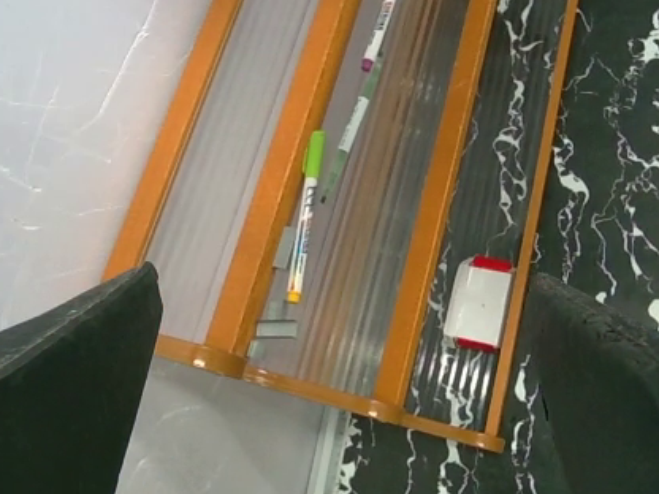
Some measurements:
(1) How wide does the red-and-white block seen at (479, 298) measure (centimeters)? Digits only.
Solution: 4.9
